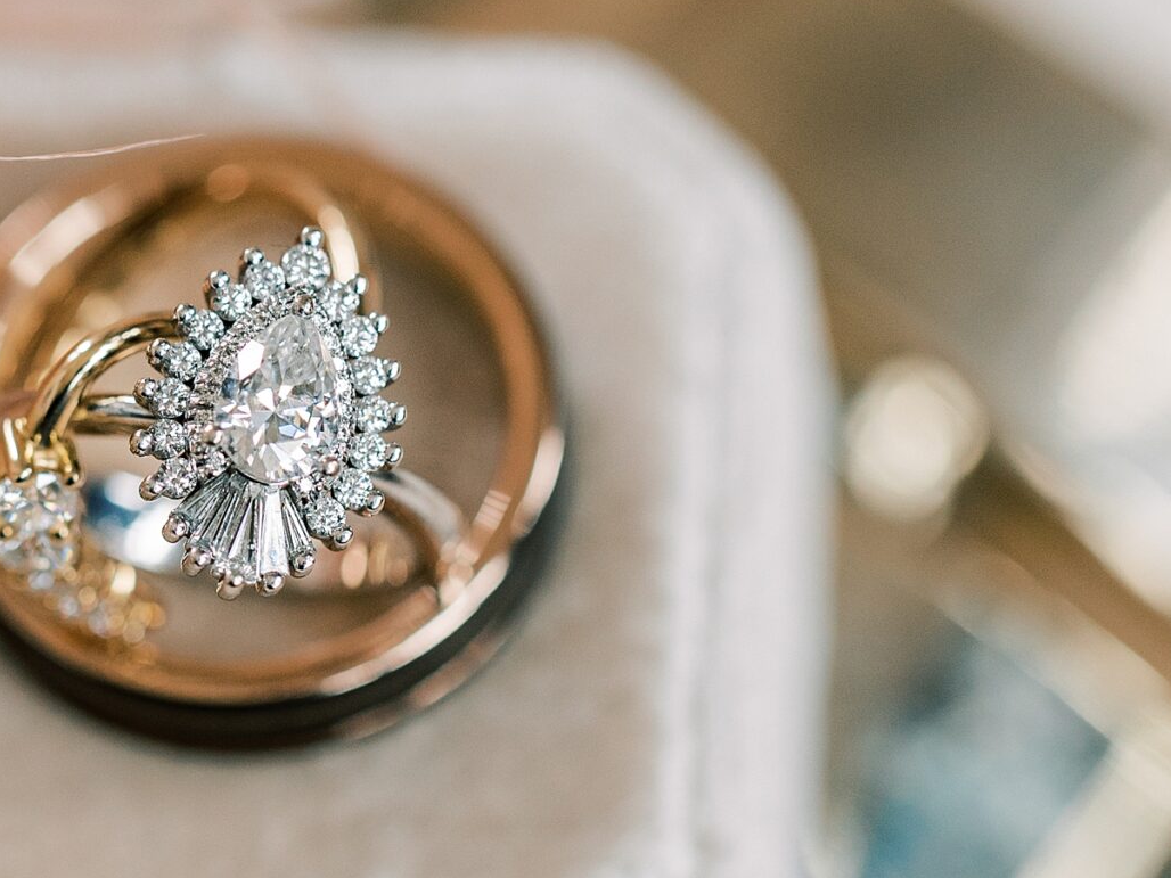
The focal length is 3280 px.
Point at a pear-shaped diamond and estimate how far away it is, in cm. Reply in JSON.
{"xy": [284, 401], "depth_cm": 11.2}
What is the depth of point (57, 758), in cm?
12.2
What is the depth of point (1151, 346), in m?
0.164
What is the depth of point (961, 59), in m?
0.167
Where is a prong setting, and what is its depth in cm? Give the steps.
Position in the image: (269, 419)
Edges: (237, 593), (306, 227)
Span in pixels = sqrt((306 - 237)^2 + (593 - 227)^2) = 372 px
Actual span ≈ 1.3 cm
Distance = focal length * actual span / span in pixels = 3280 * 1.3 / 372 = 11.5 cm
